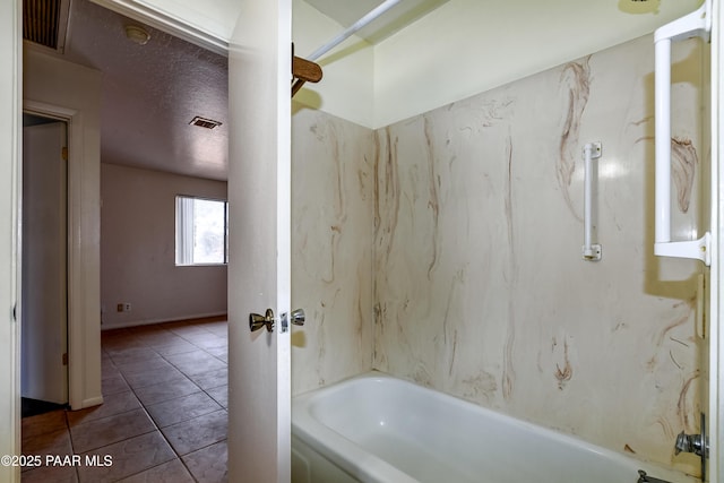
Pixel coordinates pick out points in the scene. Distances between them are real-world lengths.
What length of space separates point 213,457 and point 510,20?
265cm

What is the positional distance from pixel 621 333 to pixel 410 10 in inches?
69.2

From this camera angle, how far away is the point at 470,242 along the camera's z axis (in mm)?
1555

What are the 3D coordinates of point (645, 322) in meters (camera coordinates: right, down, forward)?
(0.95, 0.27, 1.10)

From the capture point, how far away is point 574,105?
4.08ft

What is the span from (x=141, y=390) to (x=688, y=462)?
3.30 meters

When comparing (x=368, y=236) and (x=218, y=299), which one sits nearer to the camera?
(x=368, y=236)

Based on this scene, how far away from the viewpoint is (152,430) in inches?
82.4

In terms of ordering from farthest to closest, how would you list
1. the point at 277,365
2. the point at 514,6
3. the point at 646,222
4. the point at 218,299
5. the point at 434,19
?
the point at 218,299, the point at 434,19, the point at 514,6, the point at 646,222, the point at 277,365

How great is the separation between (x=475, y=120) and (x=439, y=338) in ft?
3.55

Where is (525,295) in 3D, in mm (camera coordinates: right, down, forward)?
(687, 228, 1378)

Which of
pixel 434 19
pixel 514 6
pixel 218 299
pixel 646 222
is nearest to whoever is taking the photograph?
pixel 646 222

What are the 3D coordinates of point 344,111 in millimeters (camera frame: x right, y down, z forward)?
(-99, -734, 1848)

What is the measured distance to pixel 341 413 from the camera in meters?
1.68

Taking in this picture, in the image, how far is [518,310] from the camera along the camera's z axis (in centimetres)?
140

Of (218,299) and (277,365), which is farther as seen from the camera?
(218,299)

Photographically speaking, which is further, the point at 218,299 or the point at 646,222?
the point at 218,299

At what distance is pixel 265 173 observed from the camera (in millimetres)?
1000

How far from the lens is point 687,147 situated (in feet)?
3.34

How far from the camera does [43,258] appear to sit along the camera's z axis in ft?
7.97

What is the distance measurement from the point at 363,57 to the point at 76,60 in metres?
2.02

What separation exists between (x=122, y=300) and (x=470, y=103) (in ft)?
17.5

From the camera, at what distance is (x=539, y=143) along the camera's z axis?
1.34 meters
